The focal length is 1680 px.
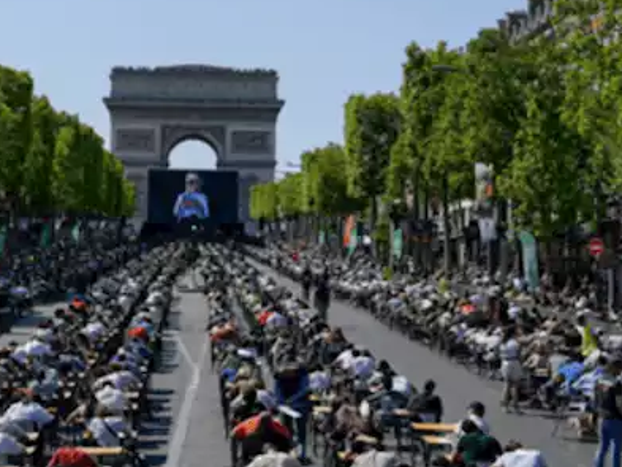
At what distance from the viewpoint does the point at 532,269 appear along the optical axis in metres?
57.4

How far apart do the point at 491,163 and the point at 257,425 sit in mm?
57468

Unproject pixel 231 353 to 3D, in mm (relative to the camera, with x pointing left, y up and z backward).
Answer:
(1616, -2452, -34117)

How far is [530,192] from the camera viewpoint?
68453 mm

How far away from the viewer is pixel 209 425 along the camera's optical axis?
32984 millimetres

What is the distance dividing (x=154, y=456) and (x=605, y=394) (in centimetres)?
759

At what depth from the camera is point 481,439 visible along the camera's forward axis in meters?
21.7

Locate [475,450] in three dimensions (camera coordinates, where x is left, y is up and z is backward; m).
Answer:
(-2.10, -2.78, -21.60)

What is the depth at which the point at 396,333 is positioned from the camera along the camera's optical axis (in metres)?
63.9

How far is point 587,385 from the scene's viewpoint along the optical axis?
3089cm

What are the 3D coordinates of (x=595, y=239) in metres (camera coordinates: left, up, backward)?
(-12.25, -0.30, -73.34)

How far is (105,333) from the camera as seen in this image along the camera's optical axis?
39201mm

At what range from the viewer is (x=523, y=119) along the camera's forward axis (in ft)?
250

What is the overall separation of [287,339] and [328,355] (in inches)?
172

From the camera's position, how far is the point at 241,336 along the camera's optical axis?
4459 cm

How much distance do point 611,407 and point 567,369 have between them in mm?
7795
